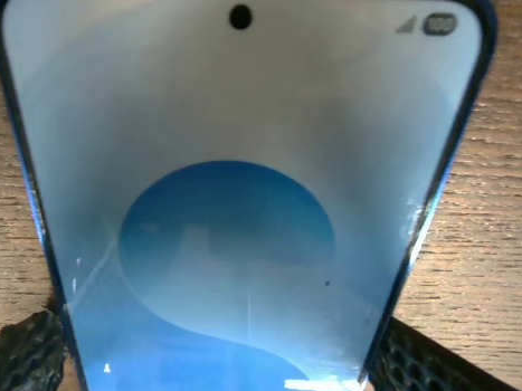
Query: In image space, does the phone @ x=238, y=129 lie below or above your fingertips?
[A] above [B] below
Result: A
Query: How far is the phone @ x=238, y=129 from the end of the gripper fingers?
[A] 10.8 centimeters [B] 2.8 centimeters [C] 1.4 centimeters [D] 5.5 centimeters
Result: D
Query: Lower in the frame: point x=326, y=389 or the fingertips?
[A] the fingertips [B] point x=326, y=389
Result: B
